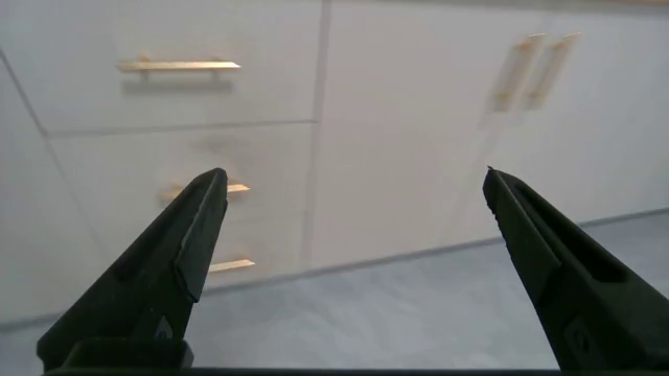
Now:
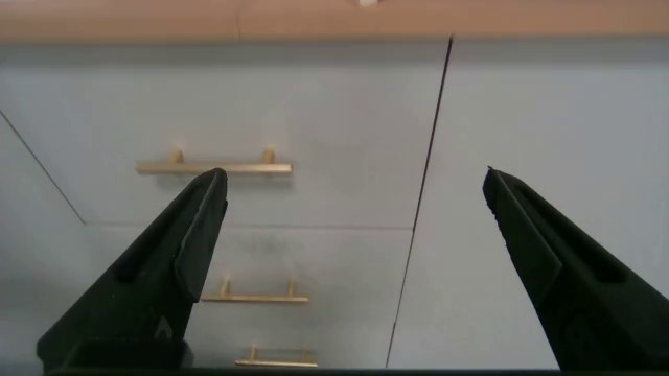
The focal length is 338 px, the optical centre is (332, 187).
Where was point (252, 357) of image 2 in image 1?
hidden
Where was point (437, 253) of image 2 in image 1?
[326, 141]
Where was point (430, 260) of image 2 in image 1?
[322, 148]
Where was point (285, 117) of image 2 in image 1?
[230, 33]
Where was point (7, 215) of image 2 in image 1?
out of view
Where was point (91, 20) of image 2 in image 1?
out of view
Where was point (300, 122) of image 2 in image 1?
[239, 37]
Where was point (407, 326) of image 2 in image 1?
[312, 218]
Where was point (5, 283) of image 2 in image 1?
out of view
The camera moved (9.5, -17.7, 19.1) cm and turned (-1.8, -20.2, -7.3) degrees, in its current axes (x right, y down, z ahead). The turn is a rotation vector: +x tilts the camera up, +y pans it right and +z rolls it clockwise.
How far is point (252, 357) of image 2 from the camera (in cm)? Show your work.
Same point in image 1: hidden, so can't triangulate
Depth: about 65.0 cm
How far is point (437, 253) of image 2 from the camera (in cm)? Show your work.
Same point in image 1: (326, 141)
Lens distortion: small
Corrected for the turn = (326, 141) rotated by (1.8, 20.2, 7.3) degrees = (457, 134)
Shift in y = 134 - 253 = -119 px
Pixels from centre = 134 - 187 = -53 px
Depth = (focal length * move down - pixels from centre * move ahead) / shift = (338 * (-17.7) - (-53) * 19.1) / (-119) = (-5982.6 - (-1012.3)) / (-119) = -4970.3 / (-119) = 41.8 cm
